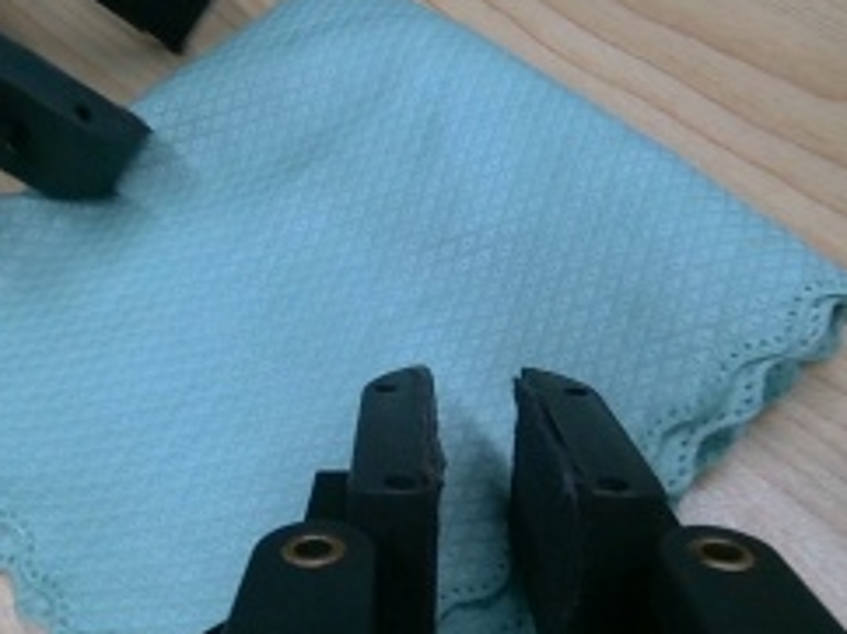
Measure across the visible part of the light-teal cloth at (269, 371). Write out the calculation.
Real size ≈ 12.3 cm
Edges: (34, 618), (547, 81)
Size in pixels = √((547 − 34)² + (618 − 81)²) = 743 px
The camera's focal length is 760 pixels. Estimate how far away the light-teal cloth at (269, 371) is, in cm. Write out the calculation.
Depth = focal length × real size ÷ size in pixels = 760 × 12.3 ÷ 743 = 12.6 cm
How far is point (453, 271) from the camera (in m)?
0.119
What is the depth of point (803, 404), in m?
0.117
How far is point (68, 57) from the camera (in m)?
0.176
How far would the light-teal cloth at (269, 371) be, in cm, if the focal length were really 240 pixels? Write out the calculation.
Depth = focal length × real size ÷ size in pixels = 240 × 12.3 ÷ 743 = 4.0 cm
